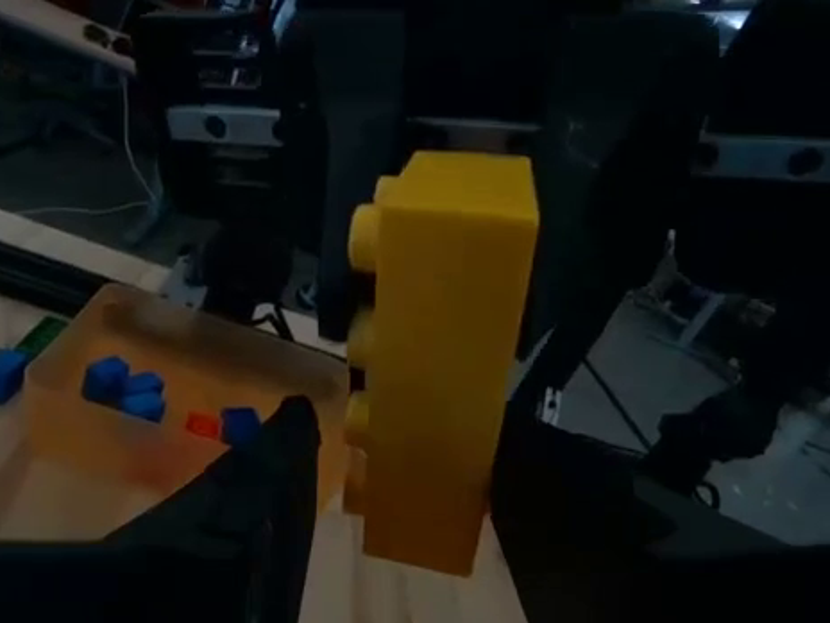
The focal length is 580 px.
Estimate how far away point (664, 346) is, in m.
4.26
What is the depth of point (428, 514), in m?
0.10
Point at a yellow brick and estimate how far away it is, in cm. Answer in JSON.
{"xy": [440, 358], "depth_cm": 8.2}
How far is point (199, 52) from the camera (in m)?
0.15
